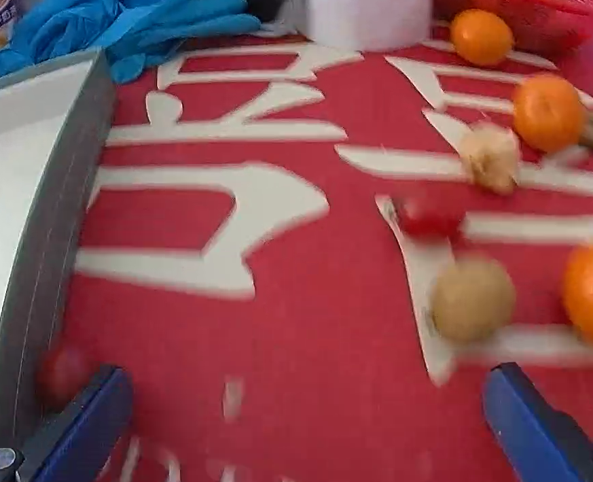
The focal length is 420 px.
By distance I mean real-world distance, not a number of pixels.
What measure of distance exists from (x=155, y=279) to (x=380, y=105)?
13.1 cm

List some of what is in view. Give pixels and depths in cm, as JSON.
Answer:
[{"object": "kiwi", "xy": [474, 298], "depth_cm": 10.5}, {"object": "red basket", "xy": [528, 3], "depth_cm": 18.6}, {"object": "grey tray", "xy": [73, 166], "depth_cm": 15.5}]

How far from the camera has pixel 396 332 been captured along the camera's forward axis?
12.3 centimetres

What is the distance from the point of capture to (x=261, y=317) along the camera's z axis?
0.129m

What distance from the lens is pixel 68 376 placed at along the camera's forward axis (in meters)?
0.106

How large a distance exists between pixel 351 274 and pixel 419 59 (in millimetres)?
155

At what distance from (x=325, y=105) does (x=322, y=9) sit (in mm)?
70

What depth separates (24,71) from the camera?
18.5 centimetres

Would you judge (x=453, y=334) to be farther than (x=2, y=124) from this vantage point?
No

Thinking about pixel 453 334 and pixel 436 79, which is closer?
pixel 453 334

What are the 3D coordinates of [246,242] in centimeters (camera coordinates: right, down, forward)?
(-1.8, 0.0, 14.7)

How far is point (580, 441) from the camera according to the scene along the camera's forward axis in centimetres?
6.5

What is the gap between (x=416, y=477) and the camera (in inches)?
3.79

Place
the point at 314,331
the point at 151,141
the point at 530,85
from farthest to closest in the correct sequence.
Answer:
the point at 151,141 > the point at 530,85 > the point at 314,331

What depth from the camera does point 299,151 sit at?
0.174 m

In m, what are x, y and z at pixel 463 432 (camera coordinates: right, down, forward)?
(0.047, 0.054, 0.102)

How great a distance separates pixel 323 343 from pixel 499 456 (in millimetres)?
63

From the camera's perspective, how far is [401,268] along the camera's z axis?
137 millimetres
